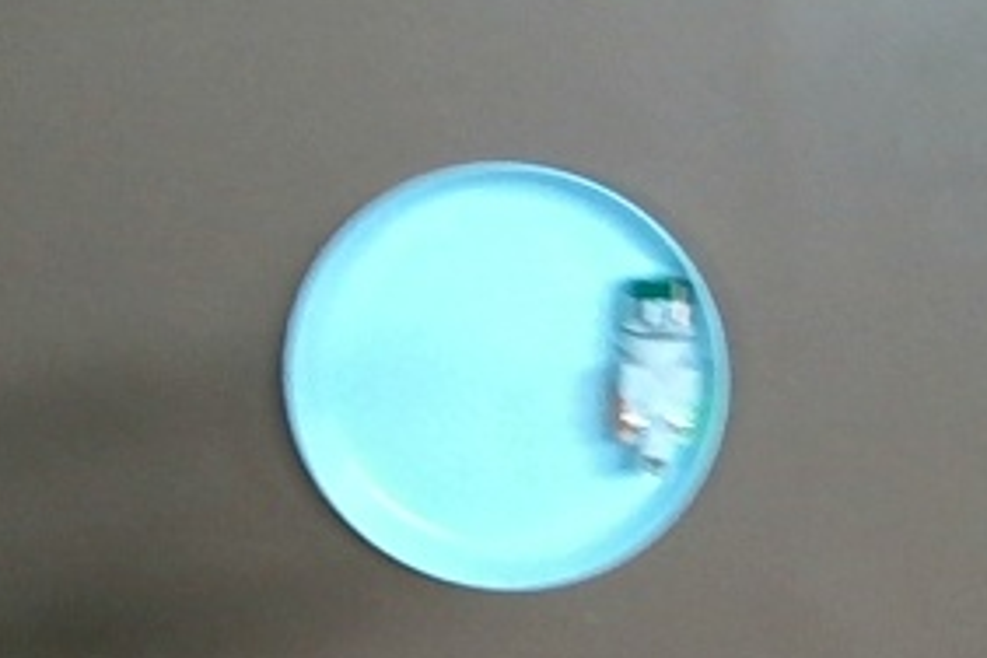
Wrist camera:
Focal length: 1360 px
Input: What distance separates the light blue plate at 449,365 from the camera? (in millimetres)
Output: approx. 584 mm
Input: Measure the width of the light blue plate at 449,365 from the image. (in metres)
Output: approx. 0.19 m
